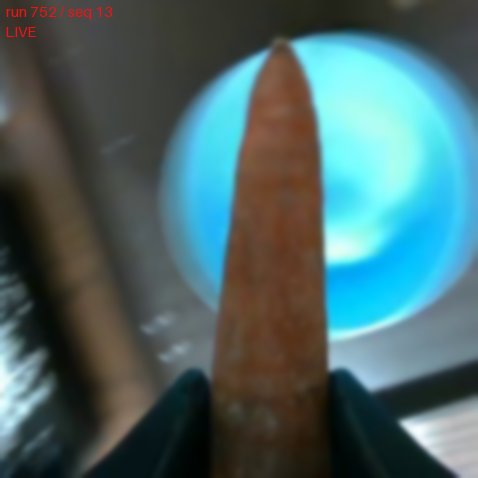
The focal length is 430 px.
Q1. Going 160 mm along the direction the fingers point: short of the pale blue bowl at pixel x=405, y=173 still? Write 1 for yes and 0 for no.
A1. 0

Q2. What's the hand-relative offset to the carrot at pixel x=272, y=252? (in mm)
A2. 3 mm right / 31 mm up / 7 mm forward

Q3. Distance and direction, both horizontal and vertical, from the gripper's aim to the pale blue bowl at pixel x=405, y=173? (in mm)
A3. 68 mm right / 11 mm up

